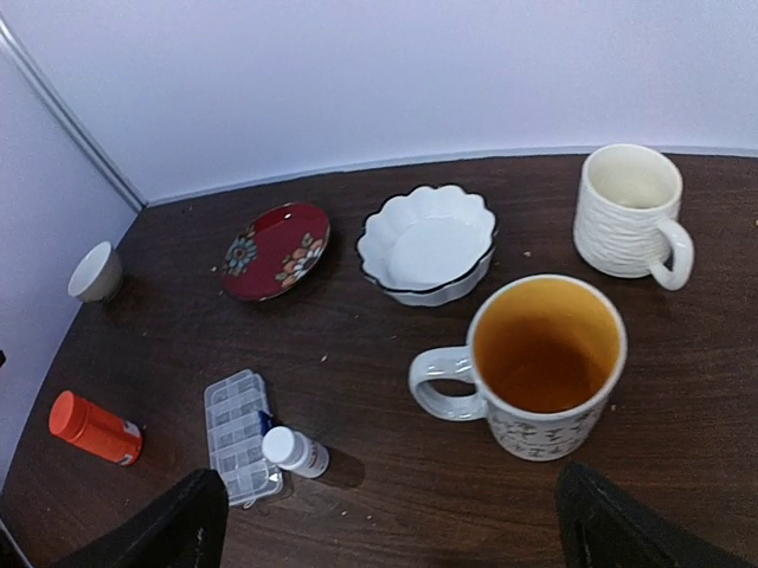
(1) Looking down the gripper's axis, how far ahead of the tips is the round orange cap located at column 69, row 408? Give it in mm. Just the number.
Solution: 168
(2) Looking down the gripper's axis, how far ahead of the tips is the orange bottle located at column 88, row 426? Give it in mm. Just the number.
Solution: 170
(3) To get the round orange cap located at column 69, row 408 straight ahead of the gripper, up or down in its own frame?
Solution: down
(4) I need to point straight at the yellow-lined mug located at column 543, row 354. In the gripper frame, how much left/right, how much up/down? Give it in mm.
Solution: right by 118; down by 79
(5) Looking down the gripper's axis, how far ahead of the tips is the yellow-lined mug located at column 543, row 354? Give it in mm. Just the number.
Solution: 178
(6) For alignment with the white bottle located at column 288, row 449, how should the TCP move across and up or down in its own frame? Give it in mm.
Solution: left by 74; down by 138
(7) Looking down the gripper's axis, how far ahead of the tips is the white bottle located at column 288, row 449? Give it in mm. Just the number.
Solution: 140
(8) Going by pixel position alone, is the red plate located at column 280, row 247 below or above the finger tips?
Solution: above
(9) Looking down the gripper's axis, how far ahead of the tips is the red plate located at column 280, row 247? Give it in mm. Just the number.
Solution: 410
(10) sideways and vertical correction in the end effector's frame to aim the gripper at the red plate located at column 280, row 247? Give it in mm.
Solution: left by 136; down by 74
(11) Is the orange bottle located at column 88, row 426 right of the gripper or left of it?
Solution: left
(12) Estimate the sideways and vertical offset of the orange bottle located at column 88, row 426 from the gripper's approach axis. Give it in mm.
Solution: left by 312; down by 181
